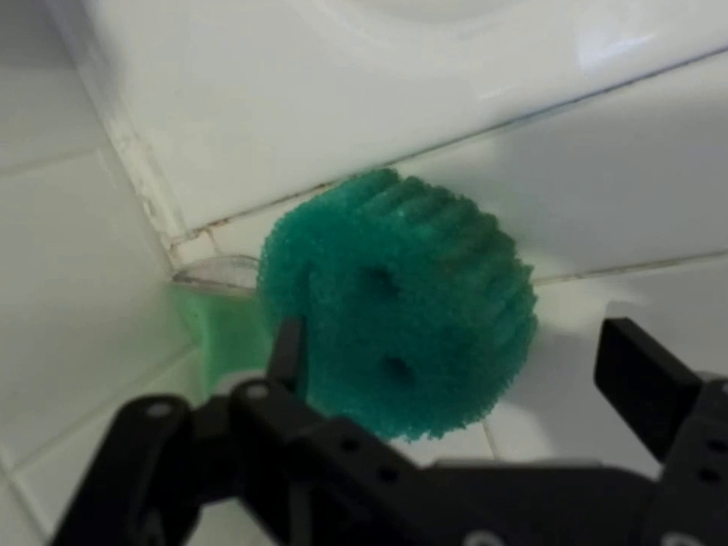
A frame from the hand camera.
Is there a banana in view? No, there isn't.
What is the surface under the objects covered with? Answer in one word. Tiles
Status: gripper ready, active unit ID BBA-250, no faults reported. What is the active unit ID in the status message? The active unit ID is BBA-250.
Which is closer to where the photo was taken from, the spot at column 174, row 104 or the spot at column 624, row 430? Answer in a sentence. Between the spot at column 624, row 430 and the spot at column 174, row 104, the nearer to the camera turns out to be the spot at column 624, row 430.
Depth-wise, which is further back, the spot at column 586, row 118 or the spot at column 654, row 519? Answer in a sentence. When the spot at column 586, row 118 and the spot at column 654, row 519 are compared by camera distance, the farther is the spot at column 586, row 118.
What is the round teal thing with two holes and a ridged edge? A scrubbing sponge
